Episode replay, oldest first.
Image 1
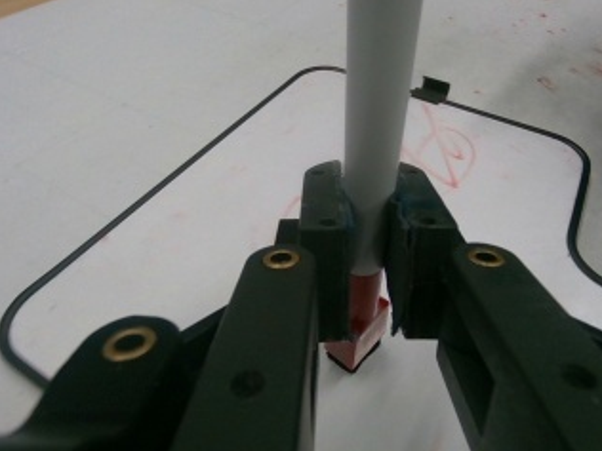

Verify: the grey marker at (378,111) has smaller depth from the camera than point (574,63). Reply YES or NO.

YES.

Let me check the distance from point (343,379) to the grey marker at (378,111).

Approximately 0.081 m.

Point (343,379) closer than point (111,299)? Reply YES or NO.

YES.

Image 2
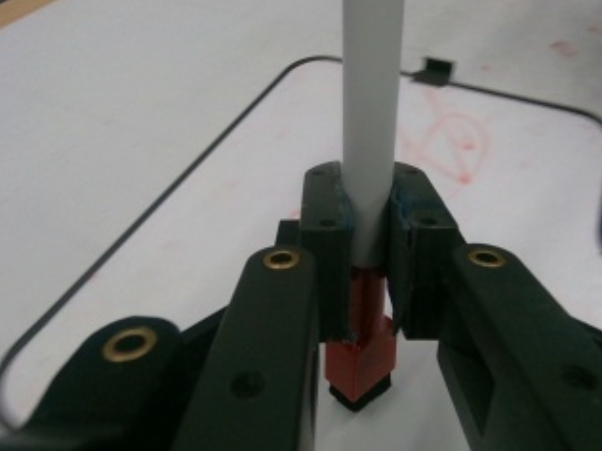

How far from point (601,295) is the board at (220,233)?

Approximately 0.132 m.

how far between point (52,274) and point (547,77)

Approximately 0.239 m.

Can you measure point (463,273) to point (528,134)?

Approximately 0.131 m.

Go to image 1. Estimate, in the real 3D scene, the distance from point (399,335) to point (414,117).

Approximately 0.124 m.

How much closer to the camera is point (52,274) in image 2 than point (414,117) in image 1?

0.048 m.

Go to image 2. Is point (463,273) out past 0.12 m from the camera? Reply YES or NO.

NO.

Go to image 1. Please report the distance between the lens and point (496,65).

Approximately 0.251 m.

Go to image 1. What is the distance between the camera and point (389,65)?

Approximately 0.076 m.

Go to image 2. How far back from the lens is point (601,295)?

Approximately 0.122 m.

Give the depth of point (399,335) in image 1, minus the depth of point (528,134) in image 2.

-0.038 m.

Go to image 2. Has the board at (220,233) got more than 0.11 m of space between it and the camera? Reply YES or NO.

YES.

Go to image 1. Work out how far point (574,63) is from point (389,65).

Approximately 0.250 m.

